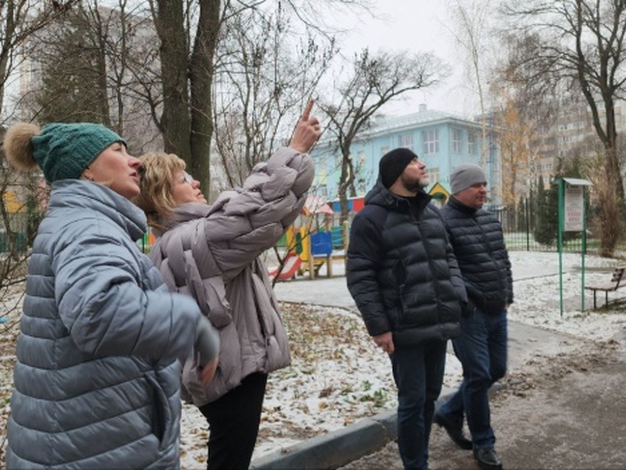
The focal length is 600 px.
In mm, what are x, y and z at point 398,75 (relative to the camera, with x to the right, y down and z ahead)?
(4040, -7570, 28671)

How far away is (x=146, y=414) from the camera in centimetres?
169

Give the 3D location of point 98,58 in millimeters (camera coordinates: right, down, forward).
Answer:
(-2969, -2444, 8145)

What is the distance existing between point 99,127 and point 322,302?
10061 millimetres

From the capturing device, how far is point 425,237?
3440 mm

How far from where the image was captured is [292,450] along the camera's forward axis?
3782 millimetres

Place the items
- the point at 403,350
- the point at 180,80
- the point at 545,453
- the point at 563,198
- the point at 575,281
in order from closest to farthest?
the point at 403,350 < the point at 545,453 < the point at 180,80 < the point at 563,198 < the point at 575,281

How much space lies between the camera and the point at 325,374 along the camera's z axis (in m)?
5.86

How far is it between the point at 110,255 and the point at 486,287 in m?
3.02

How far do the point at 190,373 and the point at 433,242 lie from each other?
1.72m

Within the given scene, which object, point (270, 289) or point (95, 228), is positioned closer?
point (95, 228)

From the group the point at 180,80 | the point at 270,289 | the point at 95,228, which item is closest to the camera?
the point at 95,228

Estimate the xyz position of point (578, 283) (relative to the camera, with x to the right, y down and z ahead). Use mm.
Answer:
(6001, 1103, 13875)

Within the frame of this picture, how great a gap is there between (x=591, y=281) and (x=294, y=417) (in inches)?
449

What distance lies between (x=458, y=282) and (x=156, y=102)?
5.28 m

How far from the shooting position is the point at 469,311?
3921 millimetres

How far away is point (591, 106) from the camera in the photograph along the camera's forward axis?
1073 inches

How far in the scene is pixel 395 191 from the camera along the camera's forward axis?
3495mm

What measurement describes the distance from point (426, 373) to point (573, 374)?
3581mm

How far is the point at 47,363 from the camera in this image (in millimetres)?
1592

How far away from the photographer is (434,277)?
3401 millimetres

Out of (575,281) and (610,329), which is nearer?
(610,329)
